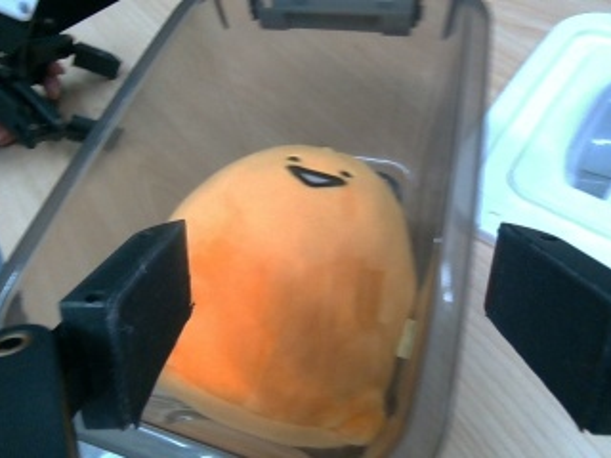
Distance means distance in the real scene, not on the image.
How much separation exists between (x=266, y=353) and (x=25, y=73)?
31.7cm

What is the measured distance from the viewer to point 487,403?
0.226 metres

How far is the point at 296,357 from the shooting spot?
158 millimetres

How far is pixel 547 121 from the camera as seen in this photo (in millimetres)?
314

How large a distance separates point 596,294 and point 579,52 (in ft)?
1.189

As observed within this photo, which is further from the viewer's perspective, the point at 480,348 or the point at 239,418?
the point at 480,348

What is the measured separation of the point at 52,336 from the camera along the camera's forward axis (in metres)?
0.063

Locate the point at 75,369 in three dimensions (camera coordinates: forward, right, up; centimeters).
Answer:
(6.4, -3.6, -2.2)

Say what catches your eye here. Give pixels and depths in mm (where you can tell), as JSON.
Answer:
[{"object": "orange plush toy", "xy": [294, 287], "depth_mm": 164}, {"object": "clear plastic container", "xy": [455, 191]}]

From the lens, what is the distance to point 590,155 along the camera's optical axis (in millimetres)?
264

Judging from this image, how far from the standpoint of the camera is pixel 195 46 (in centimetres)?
23.9

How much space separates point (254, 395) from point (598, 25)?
1.303ft

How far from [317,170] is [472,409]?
154 millimetres

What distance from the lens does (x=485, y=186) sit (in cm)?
29.3

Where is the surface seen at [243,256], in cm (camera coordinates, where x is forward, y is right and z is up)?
(17.0, -2.6, -1.1)

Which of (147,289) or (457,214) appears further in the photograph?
(457,214)

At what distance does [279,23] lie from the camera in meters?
0.250

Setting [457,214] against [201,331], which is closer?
[457,214]
